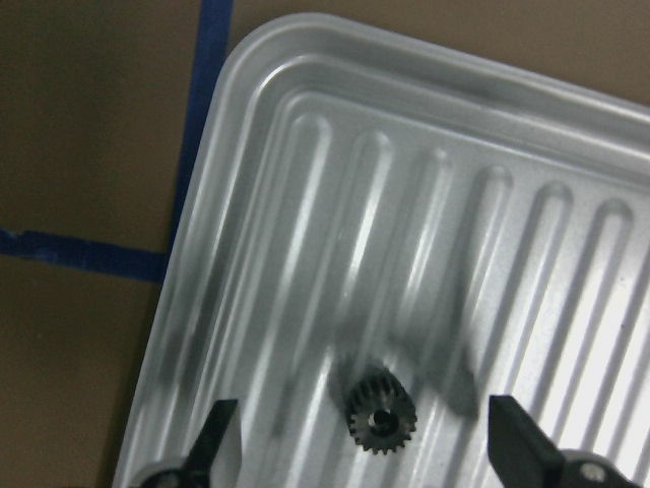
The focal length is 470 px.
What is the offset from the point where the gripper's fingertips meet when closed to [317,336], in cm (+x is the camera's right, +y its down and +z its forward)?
(-1.5, -2.7, -0.3)

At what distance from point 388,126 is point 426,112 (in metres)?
0.013

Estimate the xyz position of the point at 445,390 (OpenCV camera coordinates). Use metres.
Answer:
(0.040, 0.049, 0.158)

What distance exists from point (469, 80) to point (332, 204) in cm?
5.7

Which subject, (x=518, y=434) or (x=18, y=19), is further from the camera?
(x=18, y=19)

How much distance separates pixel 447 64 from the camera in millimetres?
144

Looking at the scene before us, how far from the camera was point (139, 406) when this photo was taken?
0.148m

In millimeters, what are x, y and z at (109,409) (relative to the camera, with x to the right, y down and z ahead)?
(-74, 56, 160)

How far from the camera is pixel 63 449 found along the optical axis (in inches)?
6.32

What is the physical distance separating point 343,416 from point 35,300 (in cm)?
11.0

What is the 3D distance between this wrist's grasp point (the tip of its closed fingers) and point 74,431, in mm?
98

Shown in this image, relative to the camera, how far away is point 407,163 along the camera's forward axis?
15.3 cm

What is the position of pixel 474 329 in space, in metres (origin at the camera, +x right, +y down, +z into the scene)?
(0.049, 0.029, 0.157)

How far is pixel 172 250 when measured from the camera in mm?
156

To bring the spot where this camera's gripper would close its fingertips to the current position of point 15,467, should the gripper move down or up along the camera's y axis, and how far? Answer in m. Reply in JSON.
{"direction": "down", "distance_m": 0.019}

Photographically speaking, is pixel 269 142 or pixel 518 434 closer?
pixel 518 434

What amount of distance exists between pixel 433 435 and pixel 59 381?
12.7 centimetres

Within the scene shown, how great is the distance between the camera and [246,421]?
0.521 ft

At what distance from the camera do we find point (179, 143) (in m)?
0.154

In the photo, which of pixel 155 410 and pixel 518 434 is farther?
pixel 155 410

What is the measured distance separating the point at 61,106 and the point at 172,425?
0.364 feet

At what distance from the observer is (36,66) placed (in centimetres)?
15.2

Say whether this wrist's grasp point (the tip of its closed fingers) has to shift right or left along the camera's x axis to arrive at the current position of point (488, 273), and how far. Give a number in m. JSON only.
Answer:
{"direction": "right", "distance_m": 0.041}

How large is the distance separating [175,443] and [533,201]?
0.471 ft

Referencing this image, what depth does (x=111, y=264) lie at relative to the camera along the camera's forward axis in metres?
0.156
